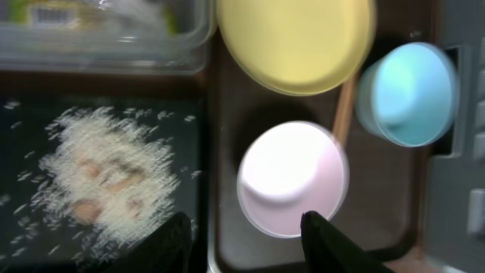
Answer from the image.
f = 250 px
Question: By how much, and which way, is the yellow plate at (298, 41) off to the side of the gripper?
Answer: Measured left/right from the fingertips, the yellow plate at (298, 41) sits 6.6 centimeters to the right.

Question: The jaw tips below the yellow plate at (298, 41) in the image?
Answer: Yes.

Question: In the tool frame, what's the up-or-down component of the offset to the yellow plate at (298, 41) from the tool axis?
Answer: To line the gripper up with the yellow plate at (298, 41) in its own frame, it must move 4.6 centimeters up.

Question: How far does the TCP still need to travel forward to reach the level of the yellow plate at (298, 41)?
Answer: The fingertips would come level with the yellow plate at (298, 41) after a forward move of 24.3 centimeters.

